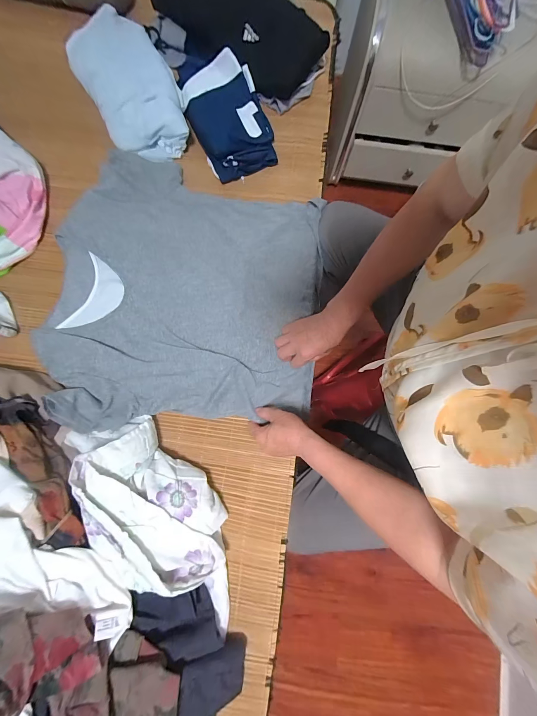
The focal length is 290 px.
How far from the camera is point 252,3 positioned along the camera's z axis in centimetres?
67.3

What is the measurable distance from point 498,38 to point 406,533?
3.277 feet

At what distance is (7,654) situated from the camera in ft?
1.203

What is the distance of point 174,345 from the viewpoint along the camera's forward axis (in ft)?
1.843

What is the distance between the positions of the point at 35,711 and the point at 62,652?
3.97 inches

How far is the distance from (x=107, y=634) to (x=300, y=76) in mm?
1185

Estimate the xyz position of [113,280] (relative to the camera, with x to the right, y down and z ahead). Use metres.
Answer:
(-0.324, -0.162, 0.604)

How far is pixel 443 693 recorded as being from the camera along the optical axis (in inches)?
33.00

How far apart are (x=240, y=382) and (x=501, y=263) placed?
1.336 feet

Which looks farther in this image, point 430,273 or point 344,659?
point 344,659

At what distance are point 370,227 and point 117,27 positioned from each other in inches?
28.36

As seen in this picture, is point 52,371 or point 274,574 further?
point 52,371

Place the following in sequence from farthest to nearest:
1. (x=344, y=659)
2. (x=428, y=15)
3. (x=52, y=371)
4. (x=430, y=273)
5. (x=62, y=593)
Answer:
(x=344, y=659) → (x=428, y=15) → (x=52, y=371) → (x=62, y=593) → (x=430, y=273)

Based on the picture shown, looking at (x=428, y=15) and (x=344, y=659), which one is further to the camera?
(x=344, y=659)

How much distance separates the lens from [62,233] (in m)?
0.610

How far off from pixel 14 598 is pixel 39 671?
0.112 meters

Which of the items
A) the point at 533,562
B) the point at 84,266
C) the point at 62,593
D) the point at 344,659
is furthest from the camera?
the point at 344,659

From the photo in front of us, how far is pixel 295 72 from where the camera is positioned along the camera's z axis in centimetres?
72.0

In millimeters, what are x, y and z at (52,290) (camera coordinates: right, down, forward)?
(-454, -143, 606)

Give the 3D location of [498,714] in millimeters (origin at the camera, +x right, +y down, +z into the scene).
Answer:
(653, 1010, 817)

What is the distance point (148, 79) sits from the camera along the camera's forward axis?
60.8 centimetres

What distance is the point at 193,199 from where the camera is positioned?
2.013ft

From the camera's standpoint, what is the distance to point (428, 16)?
68.3 centimetres
